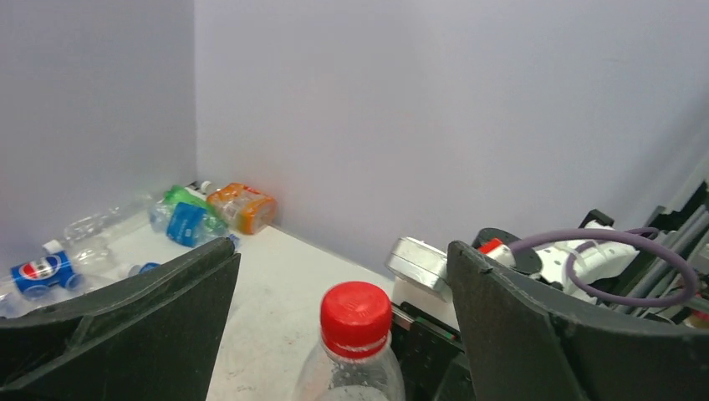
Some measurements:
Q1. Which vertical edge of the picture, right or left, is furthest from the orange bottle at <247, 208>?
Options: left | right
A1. right

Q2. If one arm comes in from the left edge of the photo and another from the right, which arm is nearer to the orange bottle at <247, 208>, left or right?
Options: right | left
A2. left

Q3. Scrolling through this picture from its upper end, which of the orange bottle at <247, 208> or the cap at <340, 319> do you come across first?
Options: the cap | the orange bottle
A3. the orange bottle

